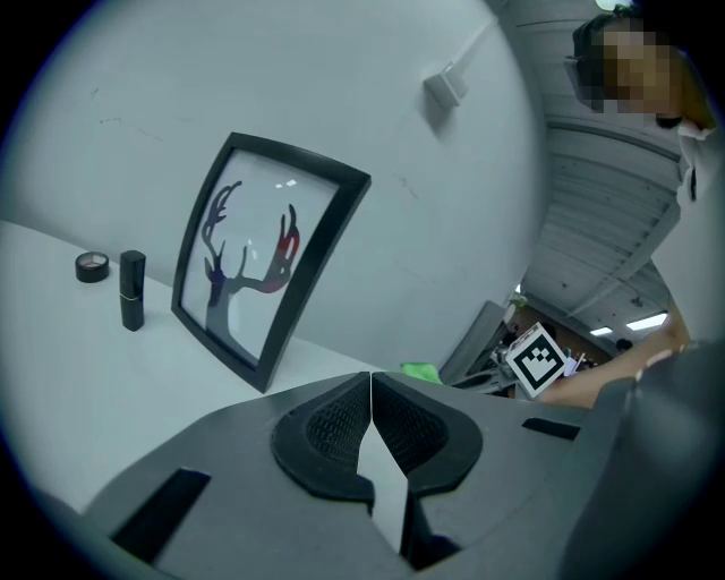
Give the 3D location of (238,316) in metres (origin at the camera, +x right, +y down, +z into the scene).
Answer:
(-0.110, 0.024, 0.128)

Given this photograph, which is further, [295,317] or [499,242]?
[499,242]

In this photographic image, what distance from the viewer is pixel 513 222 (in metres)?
0.721

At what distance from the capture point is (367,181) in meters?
0.102

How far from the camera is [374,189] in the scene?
280mm

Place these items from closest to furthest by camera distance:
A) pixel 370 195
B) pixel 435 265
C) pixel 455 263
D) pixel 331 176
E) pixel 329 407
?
pixel 329 407, pixel 331 176, pixel 370 195, pixel 435 265, pixel 455 263

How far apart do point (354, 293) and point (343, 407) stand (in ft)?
0.946

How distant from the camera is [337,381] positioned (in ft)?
0.296

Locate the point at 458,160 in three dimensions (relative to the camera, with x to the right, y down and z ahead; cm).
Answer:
(23.7, -32.9, 34.4)

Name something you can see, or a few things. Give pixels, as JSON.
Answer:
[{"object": "small round case", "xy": [92, 266]}, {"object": "cloth", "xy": [421, 372]}, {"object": "black tube", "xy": [133, 289]}]

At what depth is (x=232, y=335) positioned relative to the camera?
0.131m

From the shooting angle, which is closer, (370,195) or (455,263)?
(370,195)

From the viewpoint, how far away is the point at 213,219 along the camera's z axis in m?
0.119

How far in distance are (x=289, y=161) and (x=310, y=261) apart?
8.1 centimetres

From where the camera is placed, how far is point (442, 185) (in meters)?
0.353

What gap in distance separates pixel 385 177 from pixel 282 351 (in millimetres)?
315

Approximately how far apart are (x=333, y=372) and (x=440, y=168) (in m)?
0.461

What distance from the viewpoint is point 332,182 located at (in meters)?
0.105
